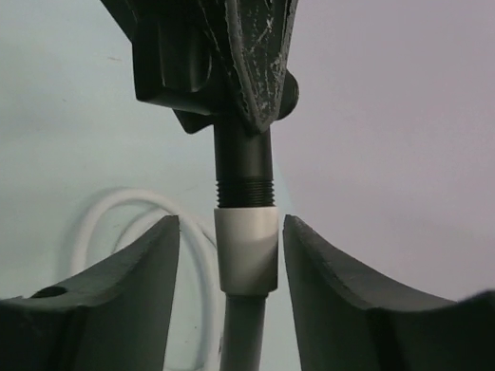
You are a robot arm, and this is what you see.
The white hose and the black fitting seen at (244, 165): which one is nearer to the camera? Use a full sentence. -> Checking the white hose against the black fitting seen at (244, 165), the one with less depth is the black fitting.
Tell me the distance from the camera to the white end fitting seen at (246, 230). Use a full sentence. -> The distance between the camera and the white end fitting seen at (246, 230) comes out to 4.8 inches.
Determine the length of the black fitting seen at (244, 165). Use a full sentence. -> Measured along its longest side, the black fitting seen at (244, 165) is about 1.1 inches.
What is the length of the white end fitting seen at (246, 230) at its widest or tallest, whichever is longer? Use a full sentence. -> The length of the white end fitting seen at (246, 230) is about 1.1 inches.
